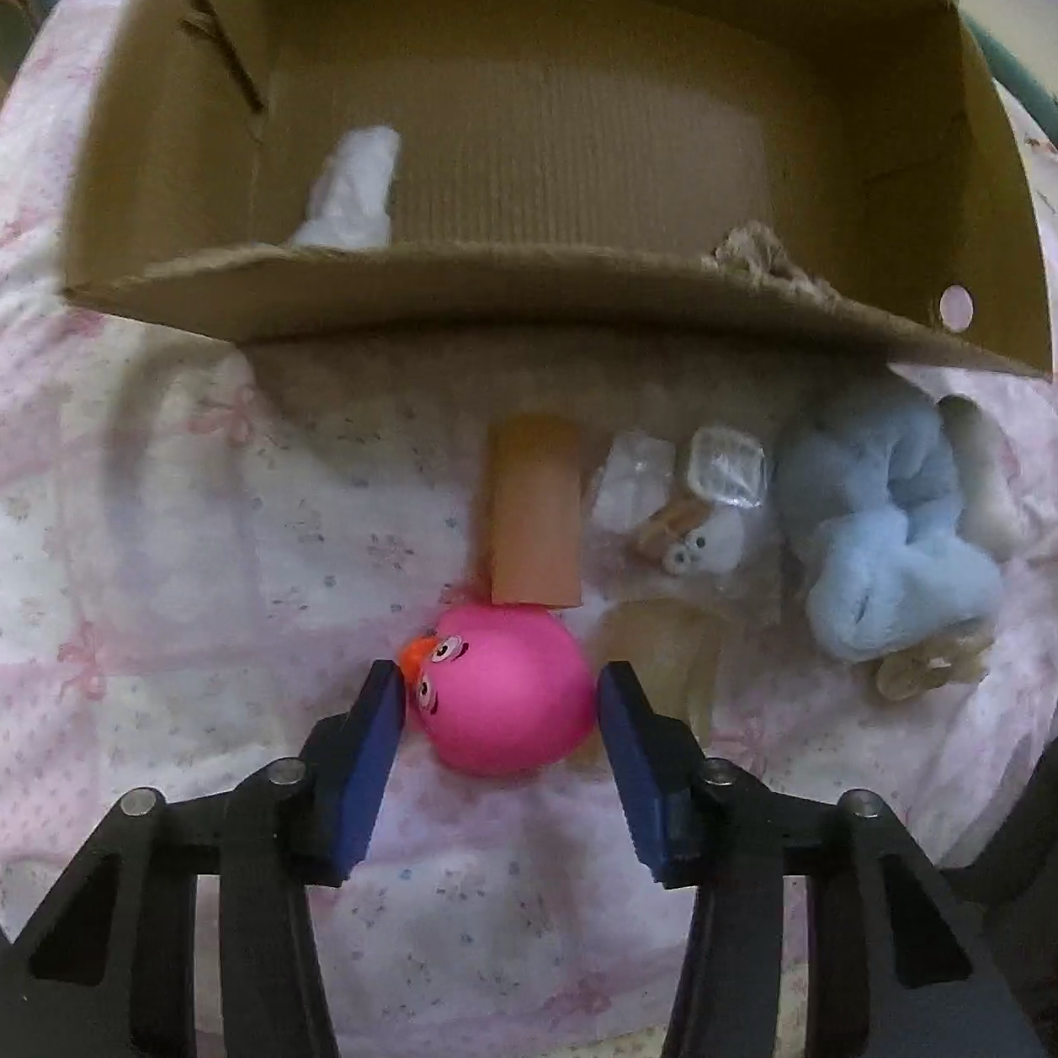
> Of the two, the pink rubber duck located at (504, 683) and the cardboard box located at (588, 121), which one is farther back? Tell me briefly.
The cardboard box is further away.
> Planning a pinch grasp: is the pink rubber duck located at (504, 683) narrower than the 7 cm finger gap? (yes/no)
Yes
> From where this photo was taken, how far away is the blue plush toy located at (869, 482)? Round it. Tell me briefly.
Its depth is about 12 cm.
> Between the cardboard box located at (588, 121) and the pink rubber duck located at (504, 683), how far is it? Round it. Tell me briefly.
Roughly 19 cm.
